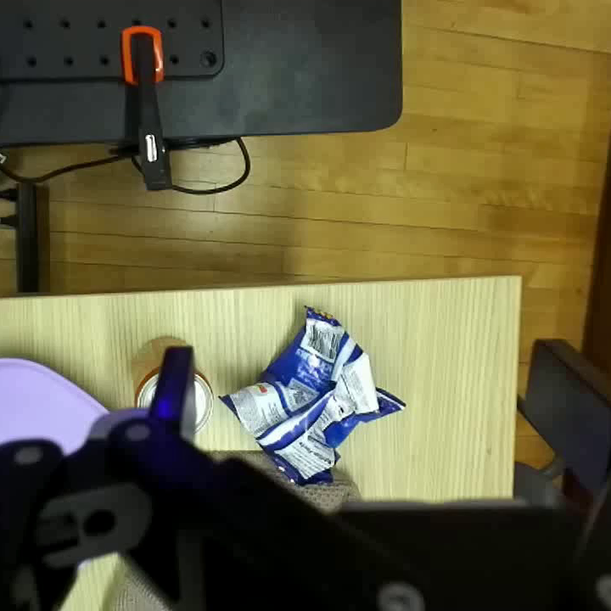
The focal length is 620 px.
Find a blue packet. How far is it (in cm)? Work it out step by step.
Pixel: (321, 399)
Edges: (259, 447), (363, 350)
Apparent span = √((363 - 259)² + (447 - 350)²) = 142 px
Physical span ≈ 12.1 cm
Depth = focal length × physical span / apparent span = 620 × 12.1 / 142 = 52.8 cm
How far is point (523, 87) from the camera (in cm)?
135.8
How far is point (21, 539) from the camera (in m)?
0.086
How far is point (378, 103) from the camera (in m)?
0.505
